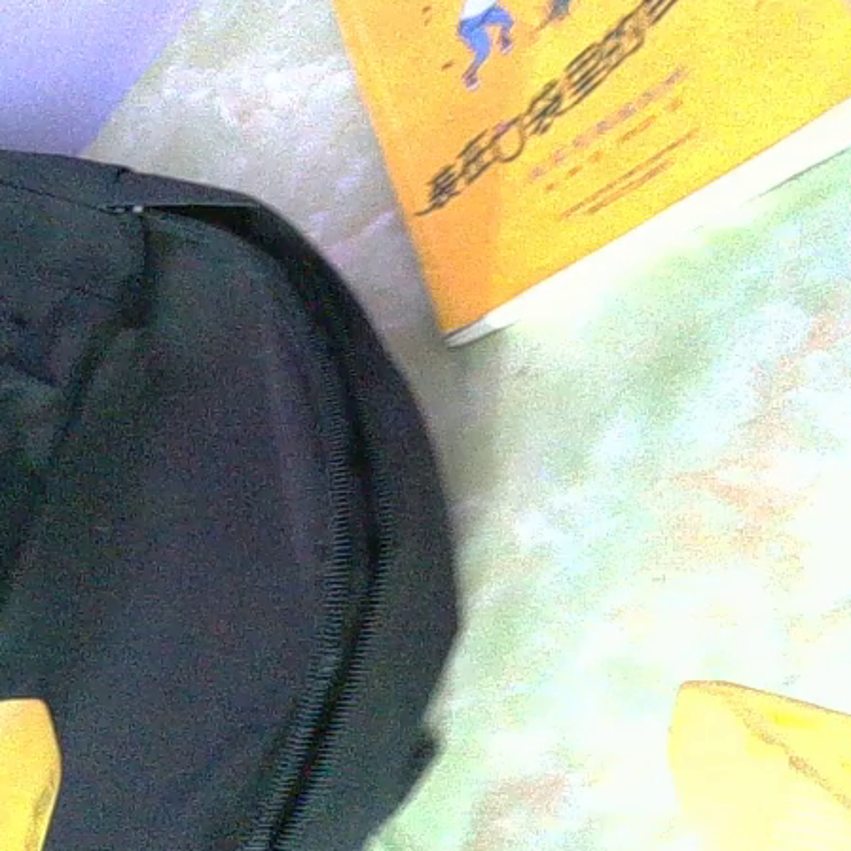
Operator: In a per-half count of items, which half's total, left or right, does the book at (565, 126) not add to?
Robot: Left.
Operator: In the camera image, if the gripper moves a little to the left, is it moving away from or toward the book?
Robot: Away from.
